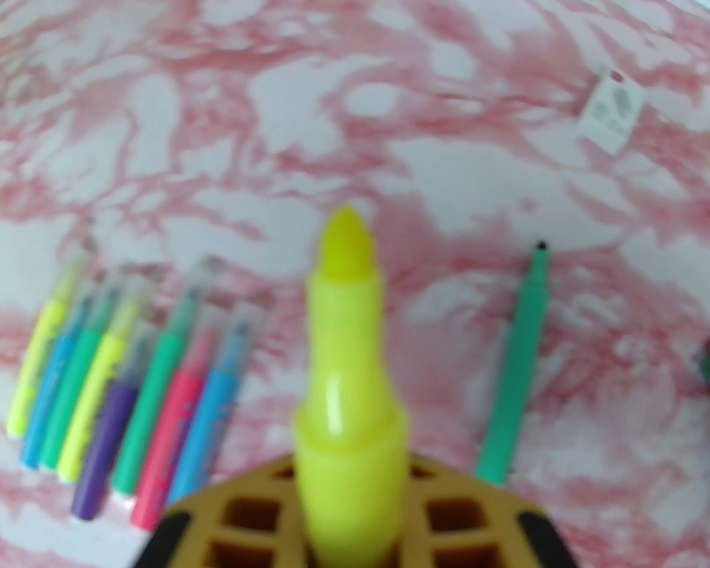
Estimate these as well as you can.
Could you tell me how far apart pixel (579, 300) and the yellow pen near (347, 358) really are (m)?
0.189 m

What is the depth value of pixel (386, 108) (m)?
0.235 m

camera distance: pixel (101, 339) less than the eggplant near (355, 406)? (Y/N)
eggplant not found

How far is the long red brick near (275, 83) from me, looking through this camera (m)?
no long red brick visible

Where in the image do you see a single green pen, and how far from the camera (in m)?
(515, 358), 0.192 m

